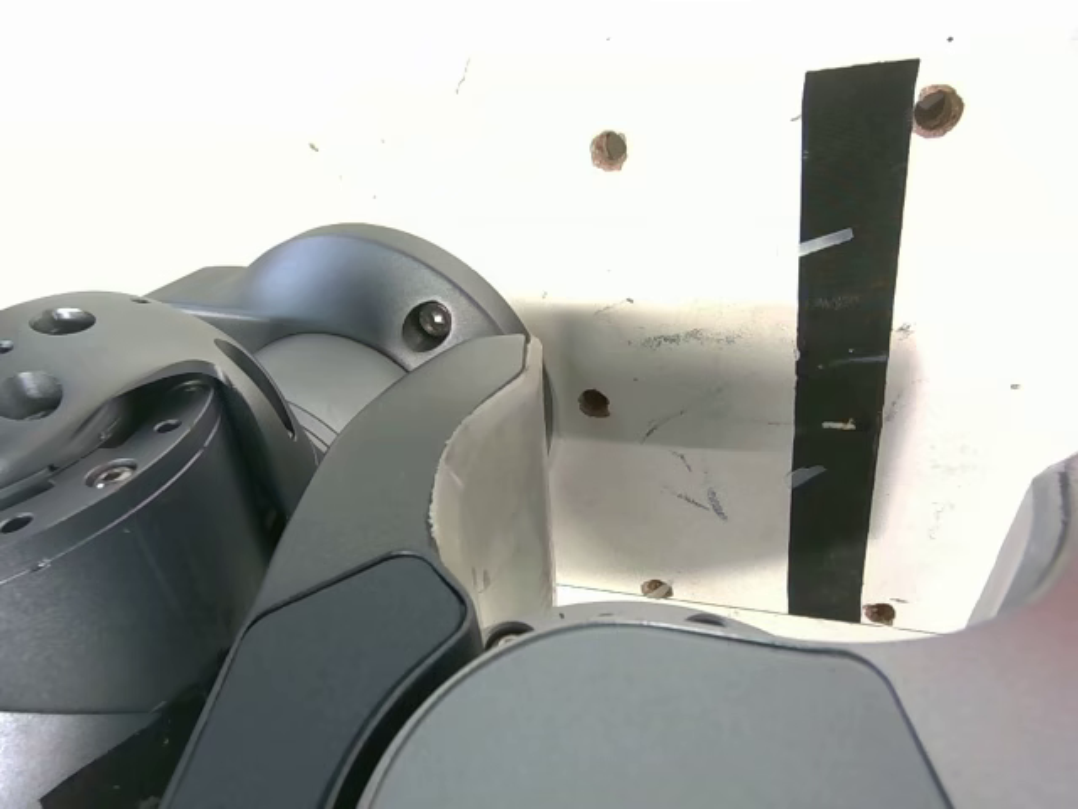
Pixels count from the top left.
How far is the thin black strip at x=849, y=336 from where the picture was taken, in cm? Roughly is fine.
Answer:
15
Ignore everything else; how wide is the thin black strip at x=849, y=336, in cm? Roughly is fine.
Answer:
2
